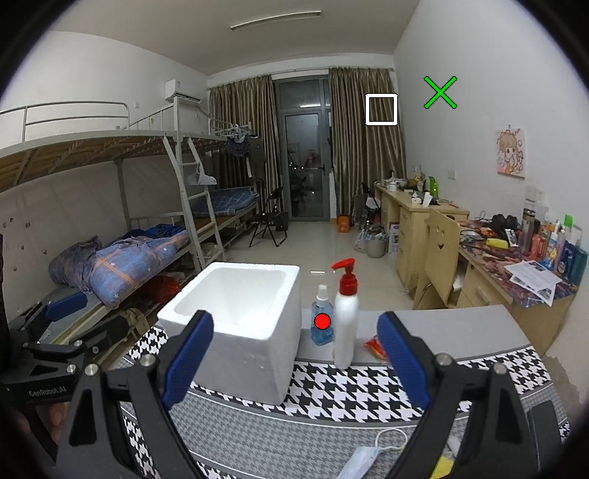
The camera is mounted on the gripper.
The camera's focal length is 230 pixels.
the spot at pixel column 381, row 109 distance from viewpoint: 9.7 feet.
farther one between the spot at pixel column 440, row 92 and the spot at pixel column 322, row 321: The spot at pixel column 440, row 92.
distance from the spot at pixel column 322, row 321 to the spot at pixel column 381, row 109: 12.4 feet.
